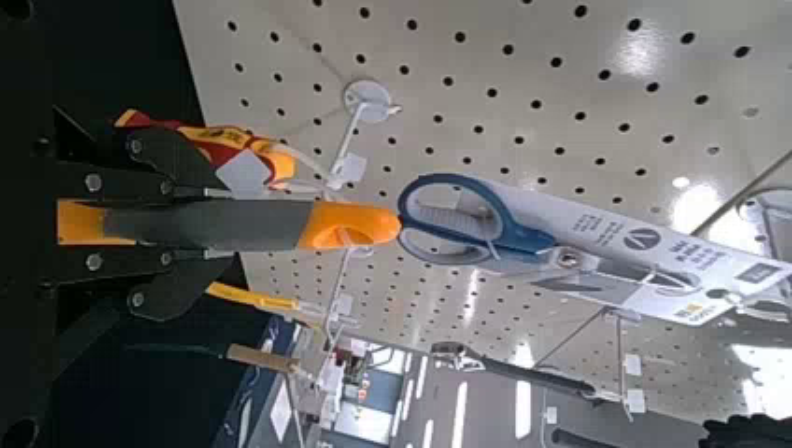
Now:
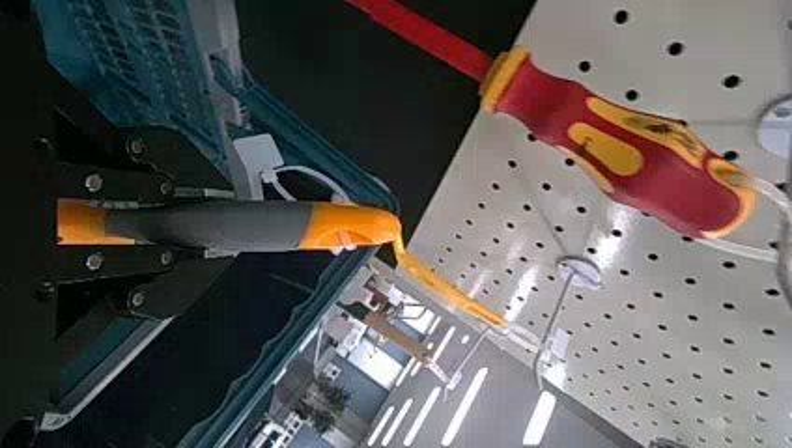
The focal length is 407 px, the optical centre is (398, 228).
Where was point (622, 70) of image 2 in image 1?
[264, 98]
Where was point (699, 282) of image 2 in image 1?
hidden
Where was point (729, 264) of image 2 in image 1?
hidden
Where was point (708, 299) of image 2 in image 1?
hidden
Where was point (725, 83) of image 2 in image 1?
[317, 89]
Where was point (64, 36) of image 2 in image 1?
out of view
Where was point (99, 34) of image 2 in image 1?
out of view
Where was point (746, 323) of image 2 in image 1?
hidden
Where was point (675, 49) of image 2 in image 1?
[281, 77]
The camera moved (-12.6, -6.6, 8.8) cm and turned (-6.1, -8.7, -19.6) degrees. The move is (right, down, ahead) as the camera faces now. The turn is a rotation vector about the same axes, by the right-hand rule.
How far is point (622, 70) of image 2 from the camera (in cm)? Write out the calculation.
Match in image 1: (264, 98)
Lens distortion: small
With the camera's turn undone = (264, 98) rotated by (6.1, 8.7, 19.6) degrees = (383, 26)
Disparity in x = 383 - 622 = -239 px
Pixels from centre = 383 - 398 = -15 px
Depth = (focal length * move right - pixels from centre * move ahead) / disparity = (407 * (-12.6) - (-15) * 8.8) / (-239) = (-5128.2 - (-132)) / (-239) = -4996.2 / (-239) = 20.9 cm
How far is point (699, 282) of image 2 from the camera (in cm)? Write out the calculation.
Match in image 1: hidden, so can't triangulate
Depth: about 27.1 cm
